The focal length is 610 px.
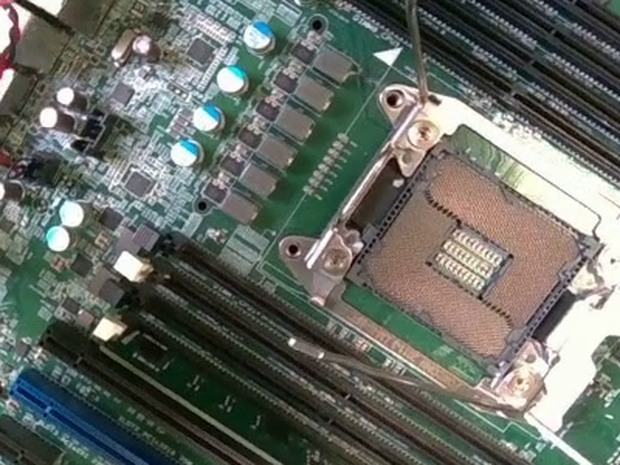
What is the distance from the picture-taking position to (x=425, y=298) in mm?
198

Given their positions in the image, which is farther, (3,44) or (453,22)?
(453,22)

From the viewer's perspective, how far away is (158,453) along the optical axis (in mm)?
205

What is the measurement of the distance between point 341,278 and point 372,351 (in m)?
0.028

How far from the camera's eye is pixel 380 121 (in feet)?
0.639

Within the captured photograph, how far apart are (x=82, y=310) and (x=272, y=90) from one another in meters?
0.095

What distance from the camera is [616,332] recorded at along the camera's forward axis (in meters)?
0.187

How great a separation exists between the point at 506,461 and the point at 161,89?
16.2 cm

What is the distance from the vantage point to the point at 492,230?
19.6 cm

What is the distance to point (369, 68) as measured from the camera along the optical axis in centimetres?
19.3

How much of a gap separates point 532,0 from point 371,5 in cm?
4.7

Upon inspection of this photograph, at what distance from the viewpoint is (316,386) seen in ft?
0.651

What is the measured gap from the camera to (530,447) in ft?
0.670

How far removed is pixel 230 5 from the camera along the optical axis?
0.191 m

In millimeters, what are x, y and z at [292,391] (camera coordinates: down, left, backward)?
(51, 6, -196)

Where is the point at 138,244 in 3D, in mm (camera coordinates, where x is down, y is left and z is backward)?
(3, 51, -178)

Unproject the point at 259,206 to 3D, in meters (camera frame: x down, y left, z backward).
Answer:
(-0.008, 0.016, -0.195)

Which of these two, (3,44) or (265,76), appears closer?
(3,44)

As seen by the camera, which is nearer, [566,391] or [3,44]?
[3,44]

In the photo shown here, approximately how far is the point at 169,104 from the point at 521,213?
115 millimetres

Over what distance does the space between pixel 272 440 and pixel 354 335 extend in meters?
0.044
